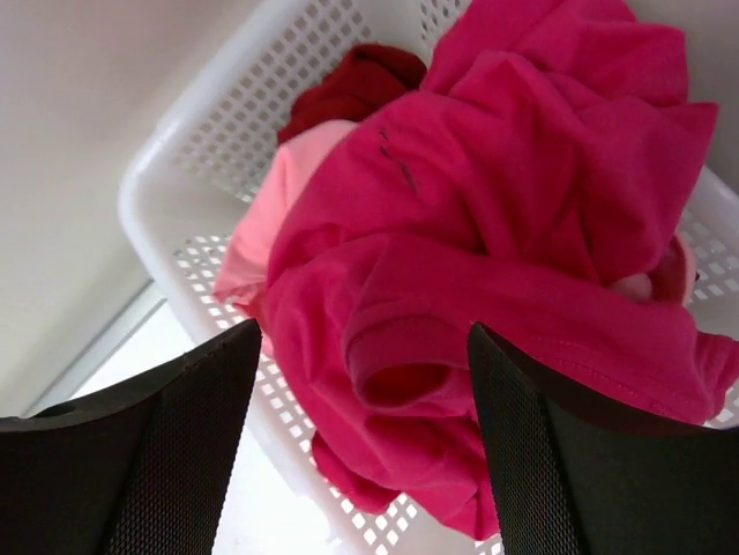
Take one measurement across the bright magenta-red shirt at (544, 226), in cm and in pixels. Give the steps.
True size ≈ 21.9 cm
Opposite edges: (279, 368), (710, 138)
Size in the image = sqrt((710 - 279)^2 + (368 - 138)^2) = 489 px
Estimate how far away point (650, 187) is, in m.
0.18
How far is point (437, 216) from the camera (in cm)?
19.3
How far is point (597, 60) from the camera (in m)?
0.20
